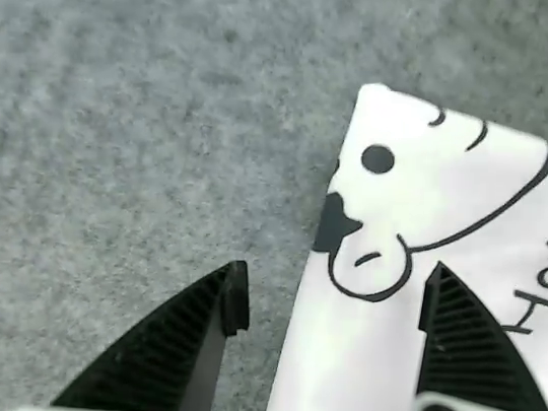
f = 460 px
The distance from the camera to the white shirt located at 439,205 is 162 mm.
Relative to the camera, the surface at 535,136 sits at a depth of 168 mm.
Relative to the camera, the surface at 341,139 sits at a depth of 161 mm.
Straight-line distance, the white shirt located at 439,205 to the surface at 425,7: 66 mm.
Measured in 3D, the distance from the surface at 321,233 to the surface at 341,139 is 34 mm.
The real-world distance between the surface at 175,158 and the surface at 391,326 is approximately 97 mm.
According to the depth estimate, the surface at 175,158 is 156 mm from the camera.
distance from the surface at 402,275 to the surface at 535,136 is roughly 69 mm
